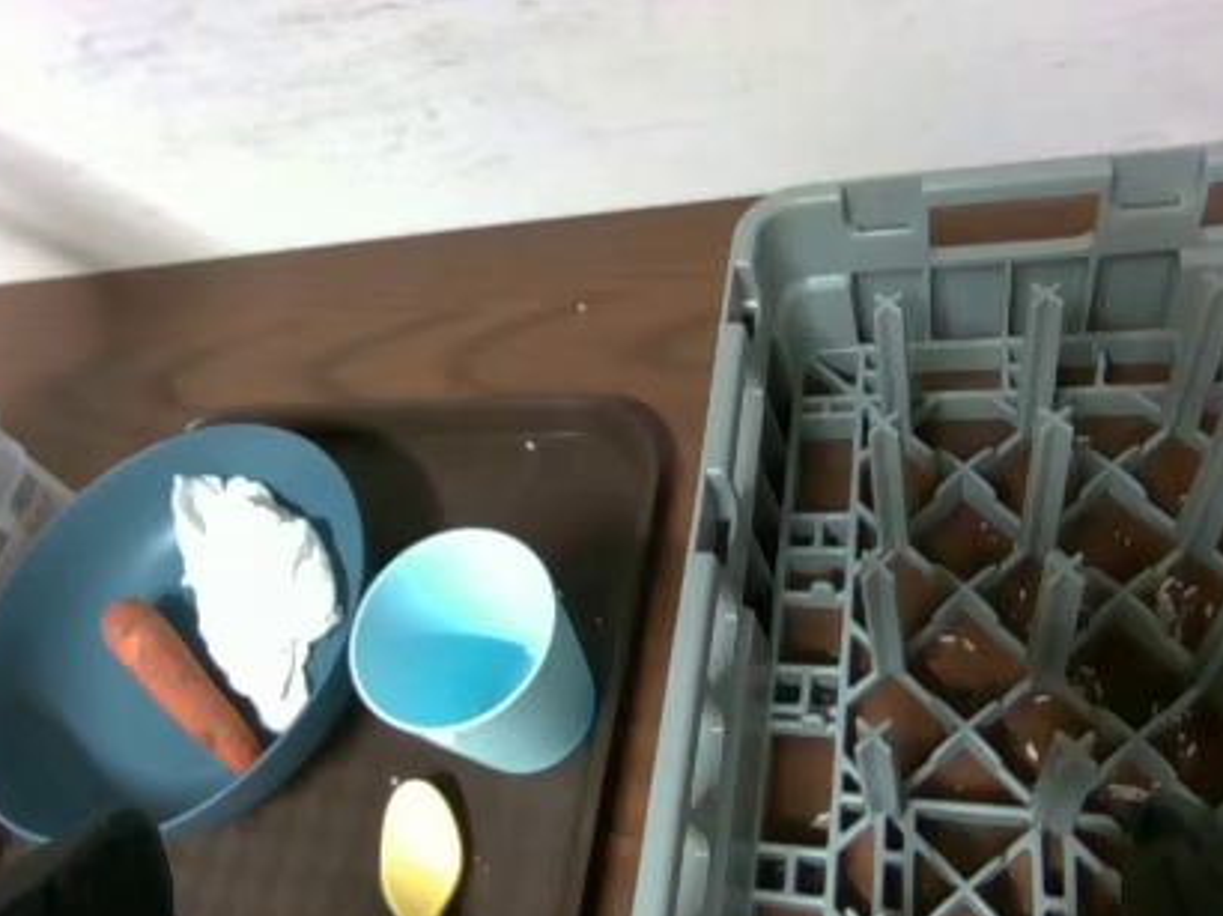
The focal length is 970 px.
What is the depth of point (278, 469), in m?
0.466
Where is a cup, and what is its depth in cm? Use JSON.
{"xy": [475, 654], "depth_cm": 38.9}
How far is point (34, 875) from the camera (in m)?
0.076
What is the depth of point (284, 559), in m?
0.441
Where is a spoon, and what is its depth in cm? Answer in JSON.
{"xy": [416, 875], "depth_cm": 37.3}
